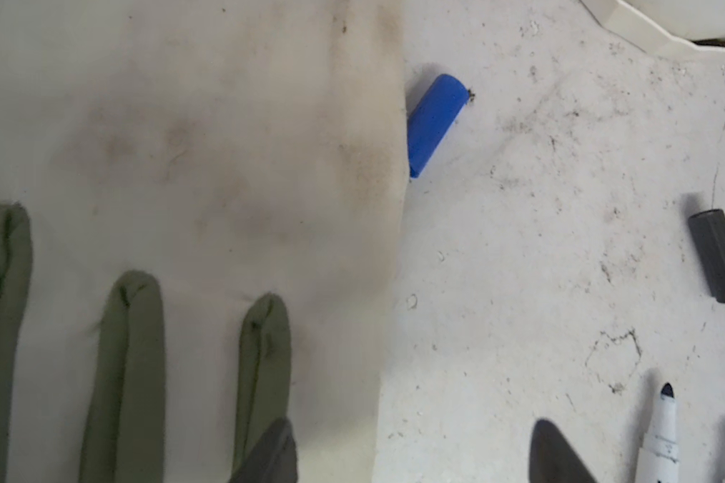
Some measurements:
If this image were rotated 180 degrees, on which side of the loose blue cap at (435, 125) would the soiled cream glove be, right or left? right
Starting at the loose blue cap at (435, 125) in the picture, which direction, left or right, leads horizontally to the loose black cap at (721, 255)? right
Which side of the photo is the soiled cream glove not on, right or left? right
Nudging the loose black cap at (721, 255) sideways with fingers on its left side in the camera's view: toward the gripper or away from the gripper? away from the gripper
